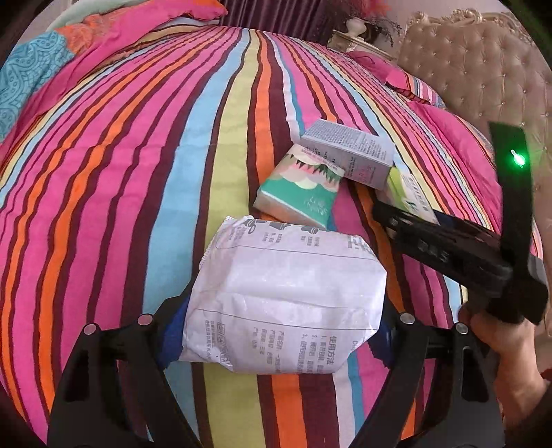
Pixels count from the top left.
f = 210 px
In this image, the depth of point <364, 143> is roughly 6.2 in.
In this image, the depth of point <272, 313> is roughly 2.9 in.
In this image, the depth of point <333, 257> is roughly 3.4 in.
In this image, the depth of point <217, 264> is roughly 3.5 in.
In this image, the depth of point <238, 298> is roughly 3.0 in.
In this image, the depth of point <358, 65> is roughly 28.7 in.
